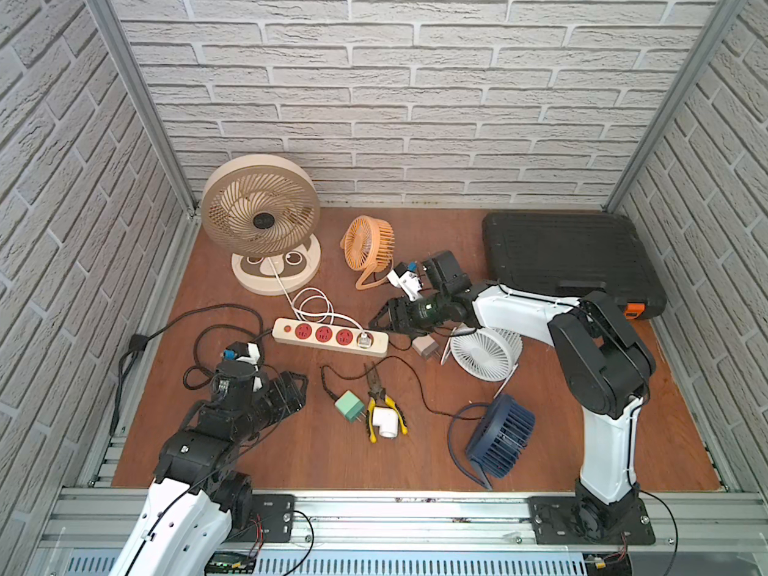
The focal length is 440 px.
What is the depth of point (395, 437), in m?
0.838
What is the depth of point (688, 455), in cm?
83.1
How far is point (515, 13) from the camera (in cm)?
87.1
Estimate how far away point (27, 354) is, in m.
0.693
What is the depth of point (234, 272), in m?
1.063
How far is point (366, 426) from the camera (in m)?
0.847
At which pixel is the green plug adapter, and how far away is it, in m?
(348, 404), 0.859 m
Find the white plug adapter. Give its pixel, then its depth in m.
(386, 418), 0.842 m
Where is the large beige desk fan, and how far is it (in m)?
(263, 210), 0.873 m
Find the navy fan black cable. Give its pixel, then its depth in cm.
(476, 403), 88.6 cm
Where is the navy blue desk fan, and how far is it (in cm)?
(500, 436), 71.9 cm
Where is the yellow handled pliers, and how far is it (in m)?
(376, 394), 0.886 m
